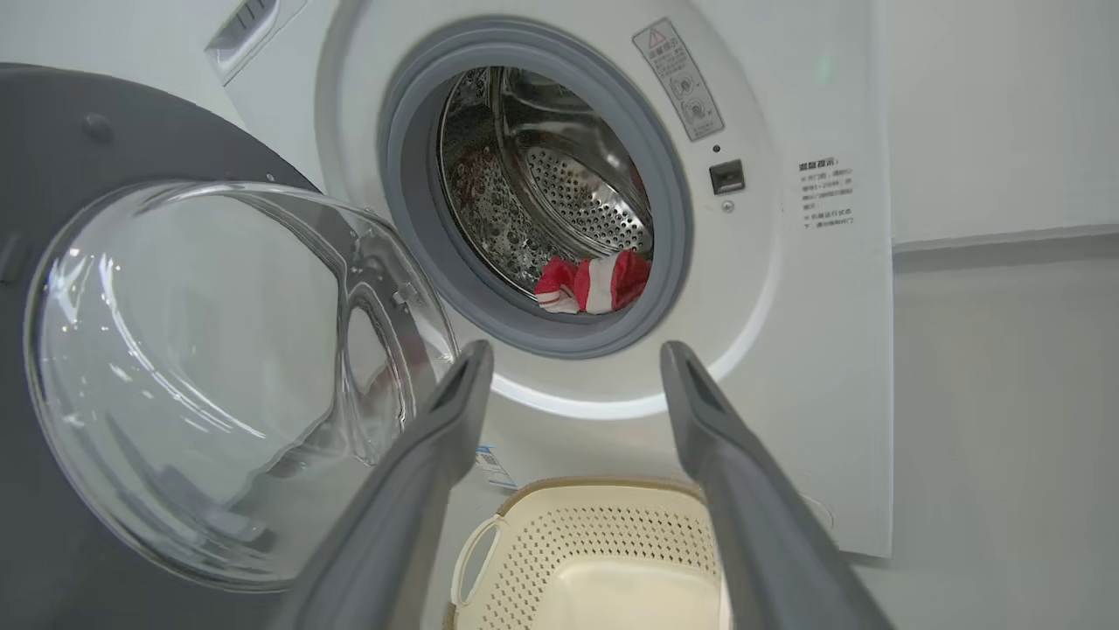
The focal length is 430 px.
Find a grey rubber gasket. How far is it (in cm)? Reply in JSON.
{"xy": [487, 40], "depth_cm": 31.1}
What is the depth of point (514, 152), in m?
0.746
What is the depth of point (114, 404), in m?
0.182
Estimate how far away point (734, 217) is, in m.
0.312
